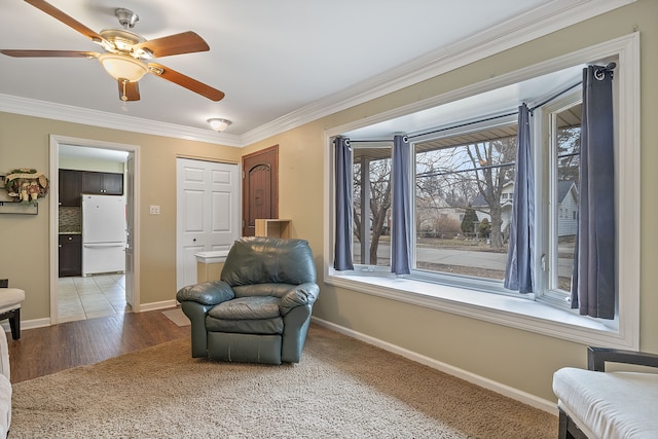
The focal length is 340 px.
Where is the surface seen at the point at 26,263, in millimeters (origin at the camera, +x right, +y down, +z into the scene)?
(-3216, 470, 3594)

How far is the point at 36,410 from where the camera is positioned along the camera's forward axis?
6.59 feet

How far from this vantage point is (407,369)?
8.51 feet

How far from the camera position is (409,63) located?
2682mm

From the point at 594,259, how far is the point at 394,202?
174 centimetres

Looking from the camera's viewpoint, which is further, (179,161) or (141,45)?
(179,161)

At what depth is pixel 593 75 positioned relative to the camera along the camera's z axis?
1.84 metres

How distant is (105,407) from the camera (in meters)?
2.06

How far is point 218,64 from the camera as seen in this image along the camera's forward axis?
2.69m

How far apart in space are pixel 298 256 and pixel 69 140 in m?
2.97

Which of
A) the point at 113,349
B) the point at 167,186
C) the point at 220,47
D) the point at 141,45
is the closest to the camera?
the point at 141,45

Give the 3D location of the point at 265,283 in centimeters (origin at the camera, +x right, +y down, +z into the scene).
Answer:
(-61, 61, 326)

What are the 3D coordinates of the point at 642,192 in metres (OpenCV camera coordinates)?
(1.56, -0.13, 1.69)

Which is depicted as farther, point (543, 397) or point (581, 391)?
point (543, 397)

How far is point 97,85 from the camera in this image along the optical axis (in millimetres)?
3137

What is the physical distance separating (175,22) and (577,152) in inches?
107

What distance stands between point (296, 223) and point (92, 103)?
2.56 metres

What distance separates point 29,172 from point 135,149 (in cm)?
106

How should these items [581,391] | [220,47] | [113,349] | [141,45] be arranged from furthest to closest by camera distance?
[113,349], [220,47], [141,45], [581,391]

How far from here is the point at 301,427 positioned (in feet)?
6.14

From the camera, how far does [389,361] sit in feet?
9.00

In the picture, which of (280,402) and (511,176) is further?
(511,176)

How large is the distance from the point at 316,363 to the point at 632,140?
246cm
